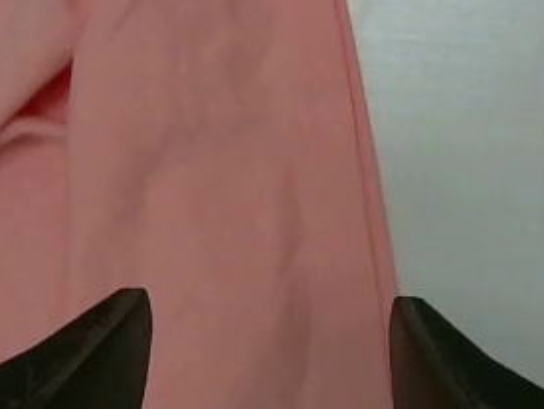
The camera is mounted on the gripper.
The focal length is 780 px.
So which is further, the point at (321, 285) or the point at (68, 376)? the point at (321, 285)
How far is the point at (495, 119) from where the picture was taken? 327 mm
How far from the camera would you say the point at (404, 74) is? 332 mm
In this picture, how far from the camera is the point at (509, 101)? 326 mm
distance camera the point at (408, 48) 331 mm
